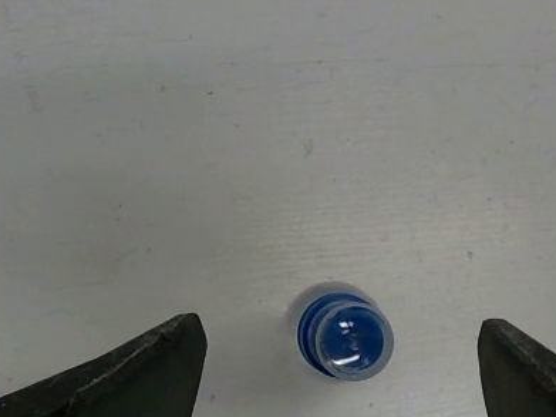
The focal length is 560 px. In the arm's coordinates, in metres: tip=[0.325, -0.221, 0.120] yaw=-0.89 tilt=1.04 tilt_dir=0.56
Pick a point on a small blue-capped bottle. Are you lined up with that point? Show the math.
Small blue-capped bottle: pixel (344, 335)
Spot straight below the gripper: (338, 329)
Offset right in the picture ≈ -0.003 m
Offset up in the picture ≈ -0.002 m
Picture right, in the arm's axes = (cos(yaw), sin(yaw)) = (cos(-0.89), sin(-0.89)) = (0.629, -0.777)
Picture up, in the arm's axes = (-sin(yaw), cos(yaw)) = (0.777, 0.629)
Move = offset right × picture right + offset up × picture up = -0.003 × (0.629, -0.777) + (-0.002) × (0.777, 0.629) = (-0.003, 0.001) m
Target = tip + move = (0.325, -0.221) + (-0.003, 0.001) = (0.322, -0.220) m
Distance to move = √((-0.003)² + 0.001²) = 0.003 m
Lined up (within 0.02 m)? 0.003 < 0.02, so yes
